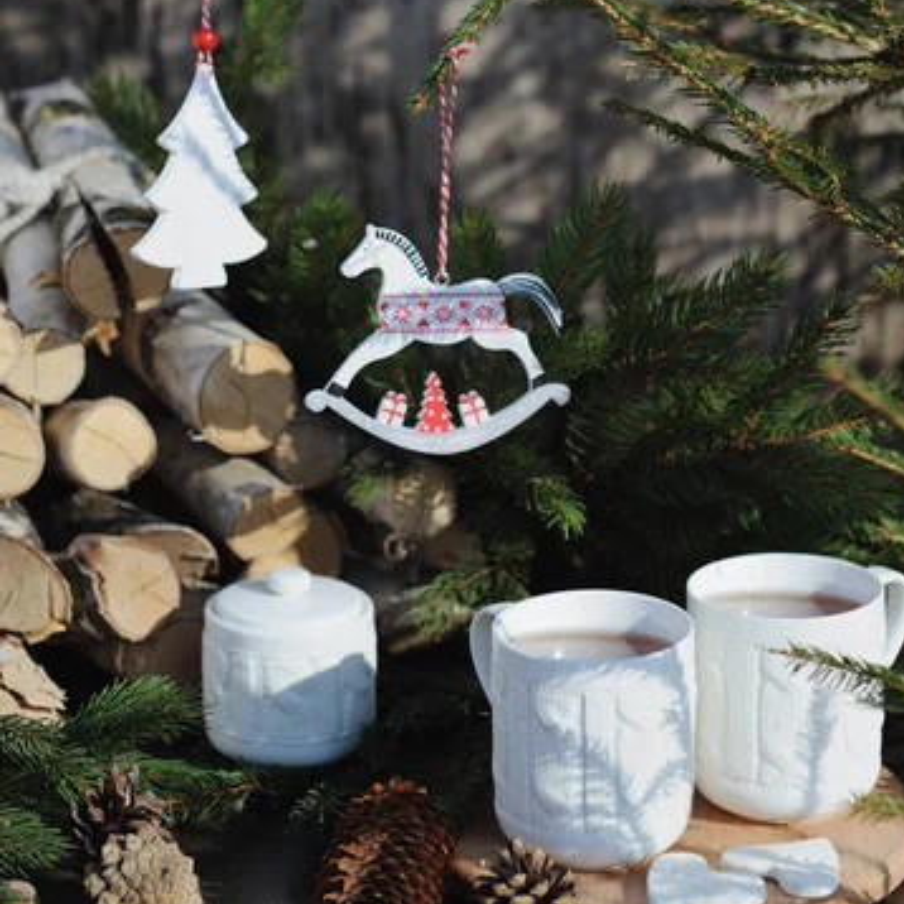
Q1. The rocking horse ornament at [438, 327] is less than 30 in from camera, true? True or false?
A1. false

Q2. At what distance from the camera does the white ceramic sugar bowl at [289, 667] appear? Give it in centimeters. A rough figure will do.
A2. 128 cm

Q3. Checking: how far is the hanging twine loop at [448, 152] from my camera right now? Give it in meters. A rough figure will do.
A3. 1.27 m

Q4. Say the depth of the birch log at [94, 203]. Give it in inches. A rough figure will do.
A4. 56 in

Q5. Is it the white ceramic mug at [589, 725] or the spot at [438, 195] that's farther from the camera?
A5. the spot at [438, 195]

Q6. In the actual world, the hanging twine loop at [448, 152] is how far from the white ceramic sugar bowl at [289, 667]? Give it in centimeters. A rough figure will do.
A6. 23 cm

